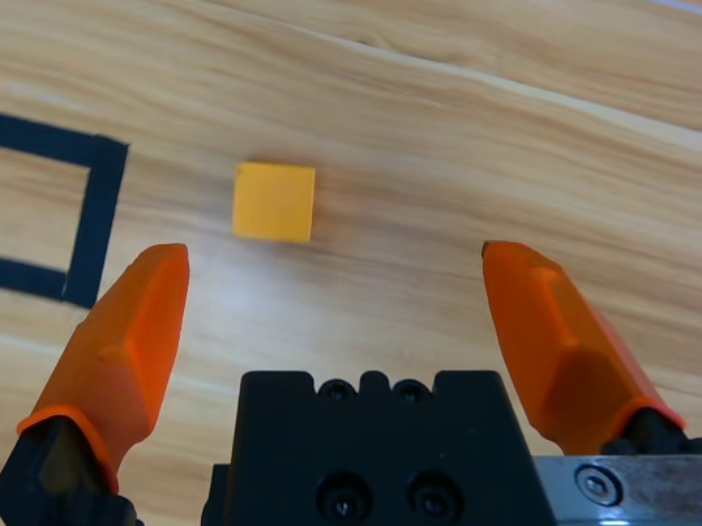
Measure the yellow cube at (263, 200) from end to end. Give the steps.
Actual size ≈ 4.0 cm
Endpoints: (233, 198), (311, 204)
Size in pixels = √((311 - 233)² + (204 - 198)²) = 78 px
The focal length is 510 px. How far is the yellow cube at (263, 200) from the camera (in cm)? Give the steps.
Depth = focal length × actual size / size in pixels = 510 × 4.0 / 78 = 26.2 cm
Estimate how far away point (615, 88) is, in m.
0.297
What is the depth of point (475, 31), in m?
0.290
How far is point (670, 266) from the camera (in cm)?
31.2
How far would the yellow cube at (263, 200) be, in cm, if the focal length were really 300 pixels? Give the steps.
Depth = focal length × actual size / size in pixels = 300 × 4.0 / 78 = 15.4 cm
